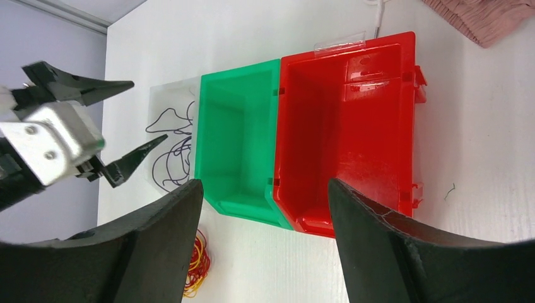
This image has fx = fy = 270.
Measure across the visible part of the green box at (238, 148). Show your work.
True span: about 17.8 cm
Edges: (233, 69), (244, 218)
Span in pixels = sqrt((244 - 233)^2 + (218 - 69)^2) = 149 px
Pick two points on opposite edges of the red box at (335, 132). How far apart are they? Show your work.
True span: about 11.7 cm
Edges: (277, 130), (413, 136)
Span in pixels = sqrt((413 - 277)^2 + (136 - 130)^2) = 136 px
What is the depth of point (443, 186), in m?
0.248
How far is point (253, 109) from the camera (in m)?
0.385
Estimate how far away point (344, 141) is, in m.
0.306
